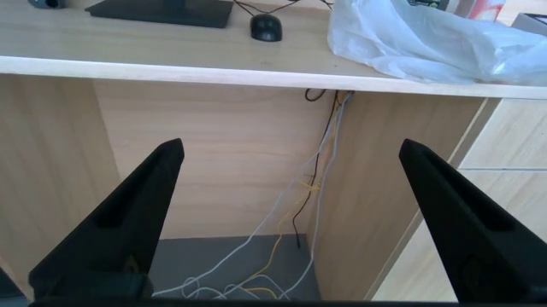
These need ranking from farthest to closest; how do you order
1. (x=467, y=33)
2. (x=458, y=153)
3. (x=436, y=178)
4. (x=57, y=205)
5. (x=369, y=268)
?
1. (x=369, y=268)
2. (x=57, y=205)
3. (x=458, y=153)
4. (x=467, y=33)
5. (x=436, y=178)

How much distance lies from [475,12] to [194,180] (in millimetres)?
865

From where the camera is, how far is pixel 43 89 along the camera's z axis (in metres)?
0.560

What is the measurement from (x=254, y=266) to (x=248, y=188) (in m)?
0.327

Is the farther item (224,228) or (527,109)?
(224,228)

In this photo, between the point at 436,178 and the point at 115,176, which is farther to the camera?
the point at 115,176

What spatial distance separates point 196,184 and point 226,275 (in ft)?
1.236

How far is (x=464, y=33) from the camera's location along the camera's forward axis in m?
0.282

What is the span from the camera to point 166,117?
0.816 m

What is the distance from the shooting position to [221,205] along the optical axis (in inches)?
42.26

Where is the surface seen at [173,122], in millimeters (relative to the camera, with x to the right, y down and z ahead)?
(-292, -110, 829)

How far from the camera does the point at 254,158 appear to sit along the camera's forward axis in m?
0.951

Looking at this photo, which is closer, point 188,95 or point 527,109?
point 527,109

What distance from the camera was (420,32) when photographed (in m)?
0.319

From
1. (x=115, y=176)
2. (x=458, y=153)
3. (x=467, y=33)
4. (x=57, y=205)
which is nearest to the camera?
(x=467, y=33)

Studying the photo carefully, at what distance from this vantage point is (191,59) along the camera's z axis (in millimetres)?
333

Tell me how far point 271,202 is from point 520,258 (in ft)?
3.390

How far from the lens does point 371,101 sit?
0.695 m

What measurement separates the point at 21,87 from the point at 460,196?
68.8 centimetres

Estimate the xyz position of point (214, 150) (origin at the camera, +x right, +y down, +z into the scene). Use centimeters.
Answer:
(-18.8, -2.7, 91.2)

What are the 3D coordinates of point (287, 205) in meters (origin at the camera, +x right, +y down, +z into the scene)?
(0.064, 0.185, 1.107)

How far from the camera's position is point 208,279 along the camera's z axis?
105.2 cm

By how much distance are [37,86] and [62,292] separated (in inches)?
26.15
